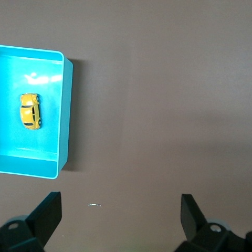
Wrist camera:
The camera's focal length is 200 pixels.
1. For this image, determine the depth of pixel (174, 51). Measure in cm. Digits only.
56.4
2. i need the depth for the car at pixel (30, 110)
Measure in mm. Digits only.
580
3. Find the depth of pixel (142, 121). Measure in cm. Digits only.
60.1
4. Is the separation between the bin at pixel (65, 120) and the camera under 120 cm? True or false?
True.
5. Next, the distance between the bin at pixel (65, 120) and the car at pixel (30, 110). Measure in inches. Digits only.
4.2
